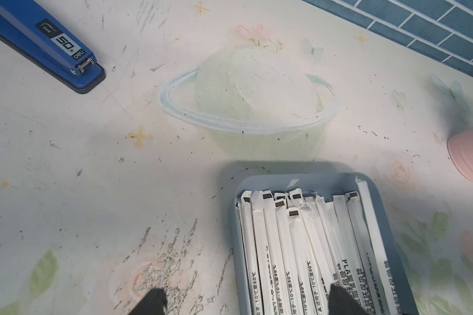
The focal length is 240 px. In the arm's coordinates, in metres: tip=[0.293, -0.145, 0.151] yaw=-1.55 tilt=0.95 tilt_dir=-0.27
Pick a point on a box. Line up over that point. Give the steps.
Box: pixel (298, 181)
Going straight down, the gripper lands at: (187, 279)
Offset right in the picture ≈ 0.112 m
Offset up in the picture ≈ 0.092 m
Picture right, in the arm's axes = (cos(yaw), sin(yaw)) = (cos(-1.55), sin(-1.55)) = (0.021, -1.000)
Picture up, in the arm's axes = (-sin(yaw), cos(yaw)) = (1.000, 0.021)
Move = offset right × picture right + offset up × picture up = 0.112 × (0.021, -1.000) + 0.092 × (1.000, 0.021) = (0.094, -0.110) m
New position = tip + move = (0.293, -0.145) + (0.094, -0.110) = (0.387, -0.255) m
Length of the move = √(0.094² + (-0.110)²) = 0.145 m
Lined up already (within 0.02 m)? 0.145 ≥ 0.02, so no
